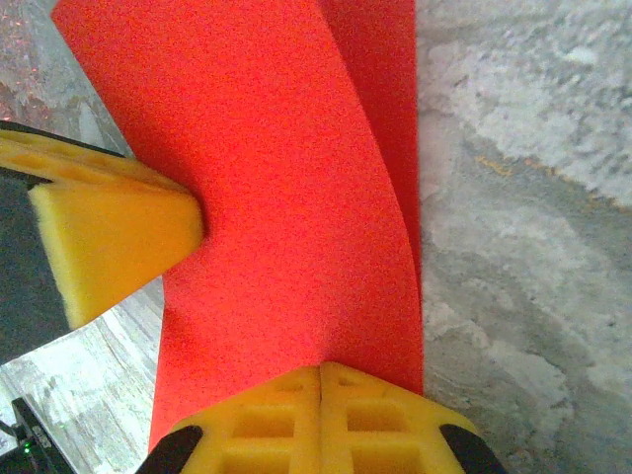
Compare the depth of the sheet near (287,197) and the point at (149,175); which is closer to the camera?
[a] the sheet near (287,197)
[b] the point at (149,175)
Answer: a
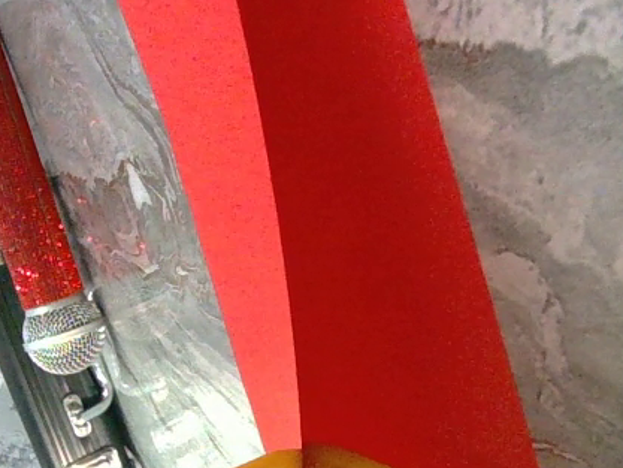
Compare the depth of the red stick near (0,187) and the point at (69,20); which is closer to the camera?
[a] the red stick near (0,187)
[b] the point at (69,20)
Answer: b
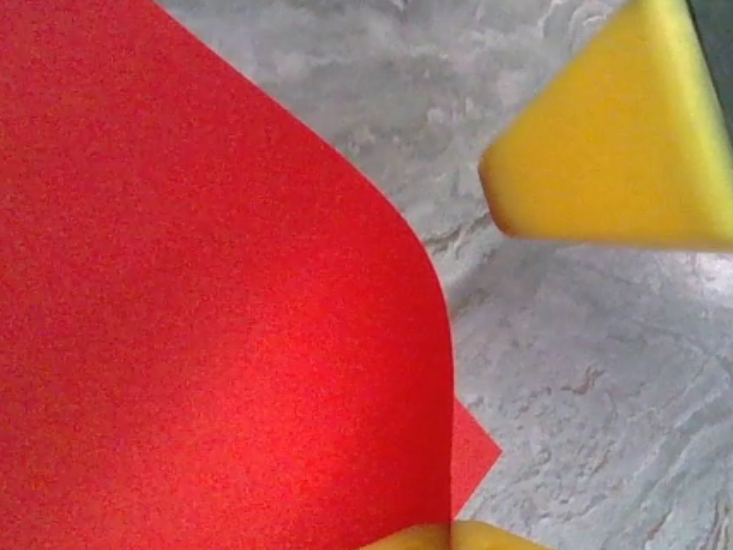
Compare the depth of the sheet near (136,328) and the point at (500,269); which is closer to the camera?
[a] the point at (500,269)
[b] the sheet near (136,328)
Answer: b
